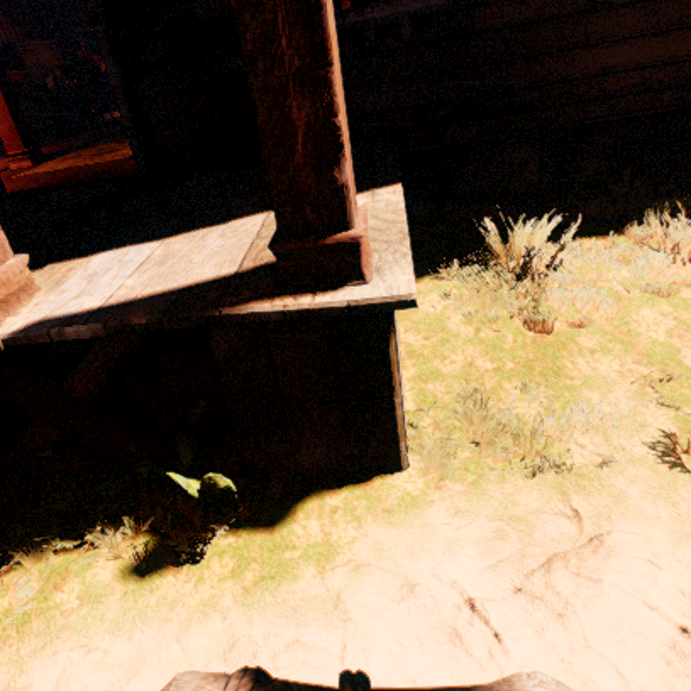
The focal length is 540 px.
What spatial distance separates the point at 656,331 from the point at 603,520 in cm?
137

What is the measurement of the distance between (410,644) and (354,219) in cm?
155

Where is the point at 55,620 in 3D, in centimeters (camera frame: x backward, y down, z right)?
(-209, 112, -119)

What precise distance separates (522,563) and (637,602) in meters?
0.38

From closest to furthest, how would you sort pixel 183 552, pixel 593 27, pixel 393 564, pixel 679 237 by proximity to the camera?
pixel 393 564, pixel 183 552, pixel 679 237, pixel 593 27

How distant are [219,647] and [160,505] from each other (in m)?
0.87

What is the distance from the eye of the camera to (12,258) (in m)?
2.47

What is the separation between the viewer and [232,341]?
2.28 m

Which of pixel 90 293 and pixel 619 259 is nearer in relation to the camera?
pixel 90 293

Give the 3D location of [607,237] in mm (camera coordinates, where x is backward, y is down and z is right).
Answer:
(-3921, -732, 1772)

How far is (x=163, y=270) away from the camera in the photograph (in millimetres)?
2591

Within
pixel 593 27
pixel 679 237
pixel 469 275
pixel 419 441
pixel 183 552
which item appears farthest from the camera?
pixel 593 27

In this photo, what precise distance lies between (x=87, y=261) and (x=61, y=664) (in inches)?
77.3

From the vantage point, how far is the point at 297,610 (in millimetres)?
2036

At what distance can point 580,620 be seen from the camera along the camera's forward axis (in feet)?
6.24

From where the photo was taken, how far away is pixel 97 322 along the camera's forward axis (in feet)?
7.06

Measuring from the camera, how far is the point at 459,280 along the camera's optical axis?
133 inches

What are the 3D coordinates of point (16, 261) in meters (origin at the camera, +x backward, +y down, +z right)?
(-2.45, -0.40, -1.57)

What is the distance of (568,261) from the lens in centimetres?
348

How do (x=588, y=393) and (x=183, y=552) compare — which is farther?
(x=588, y=393)

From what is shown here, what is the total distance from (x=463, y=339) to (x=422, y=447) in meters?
0.77

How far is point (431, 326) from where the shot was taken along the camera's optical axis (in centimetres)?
316

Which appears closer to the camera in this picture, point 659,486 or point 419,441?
point 659,486
